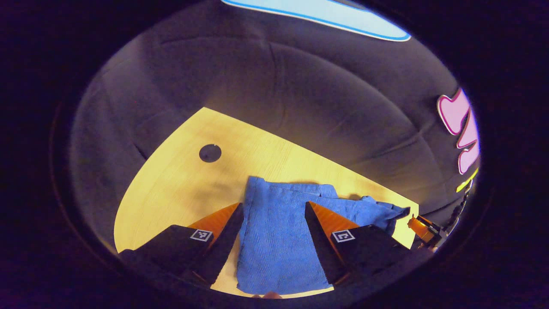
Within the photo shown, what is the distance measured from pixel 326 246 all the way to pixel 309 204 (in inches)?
2.70

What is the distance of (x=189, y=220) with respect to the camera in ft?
0.788

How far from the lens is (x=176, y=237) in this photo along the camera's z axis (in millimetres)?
60

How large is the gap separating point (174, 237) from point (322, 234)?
0.108 m

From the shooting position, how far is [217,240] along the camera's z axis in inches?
2.87

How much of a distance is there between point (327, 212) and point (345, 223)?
0.084 ft

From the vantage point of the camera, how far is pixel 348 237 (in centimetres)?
6.6

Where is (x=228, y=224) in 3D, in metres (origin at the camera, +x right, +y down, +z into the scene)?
(-0.039, 0.064, 0.101)

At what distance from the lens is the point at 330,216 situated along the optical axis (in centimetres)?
10.8

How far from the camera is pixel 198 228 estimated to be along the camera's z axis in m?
0.083

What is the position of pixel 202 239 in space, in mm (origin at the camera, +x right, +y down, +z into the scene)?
(-47, 59, 65)

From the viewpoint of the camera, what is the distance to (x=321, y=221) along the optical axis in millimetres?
102

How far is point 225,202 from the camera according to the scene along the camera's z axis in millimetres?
287

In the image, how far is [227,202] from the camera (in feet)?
0.941

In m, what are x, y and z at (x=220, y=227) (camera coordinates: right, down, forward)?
(-0.042, 0.061, 0.090)
